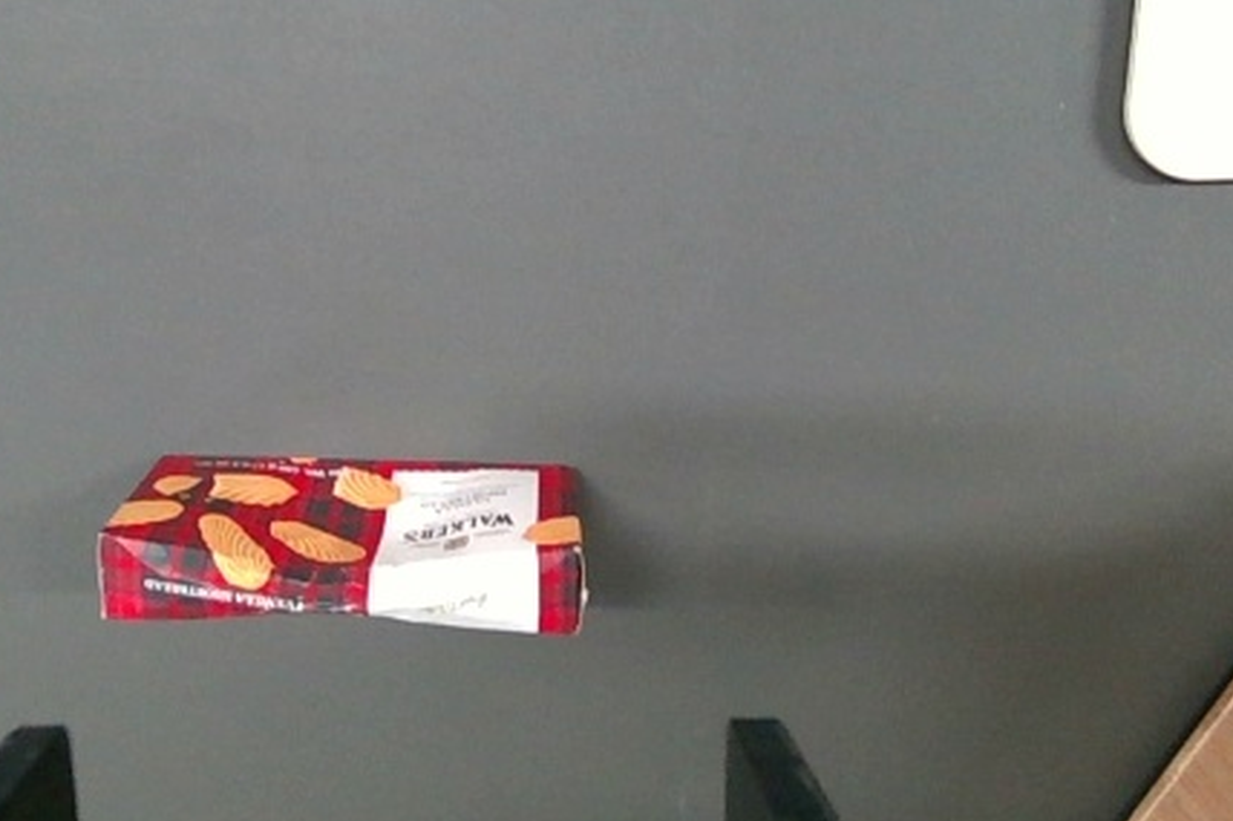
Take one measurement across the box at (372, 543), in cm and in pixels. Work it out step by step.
Actual size ≈ 20.9 cm
Edges: (99, 537), (580, 549)
Size in pixels = √((580 - 99)² + (549 - 537)²) = 481 px
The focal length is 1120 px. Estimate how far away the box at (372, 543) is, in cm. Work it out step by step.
Depth = focal length × actual size / size in pixels = 1120 × 20.9 / 481 = 48.7 cm
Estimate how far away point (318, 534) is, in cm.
51.5
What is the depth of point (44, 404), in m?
0.58
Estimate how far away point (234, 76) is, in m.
0.54
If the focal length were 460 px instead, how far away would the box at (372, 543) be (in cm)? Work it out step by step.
Depth = focal length × actual size / size in pixels = 460 × 20.9 / 481 = 20.0 cm
